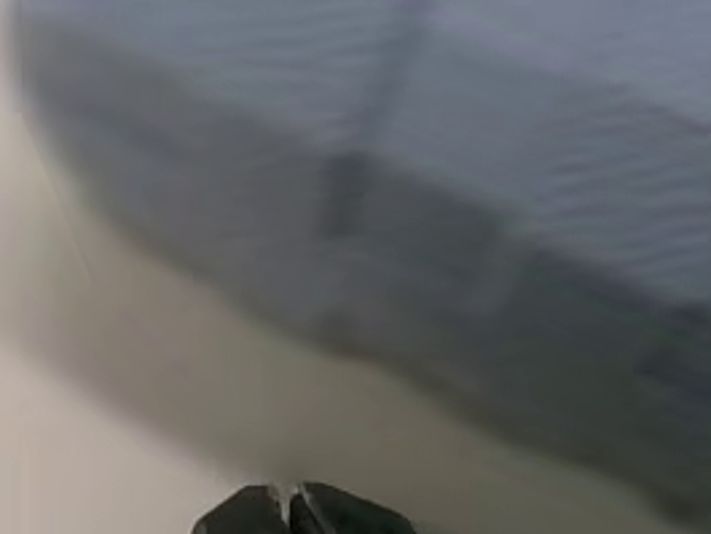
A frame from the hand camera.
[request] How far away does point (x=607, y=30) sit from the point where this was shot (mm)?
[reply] 72 millimetres
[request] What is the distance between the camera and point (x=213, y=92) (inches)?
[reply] 3 inches
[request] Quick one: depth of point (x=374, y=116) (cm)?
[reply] 7 centimetres
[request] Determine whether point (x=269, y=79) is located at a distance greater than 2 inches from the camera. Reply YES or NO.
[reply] YES
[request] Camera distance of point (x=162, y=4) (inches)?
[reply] 3 inches
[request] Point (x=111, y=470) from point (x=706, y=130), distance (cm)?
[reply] 6 centimetres
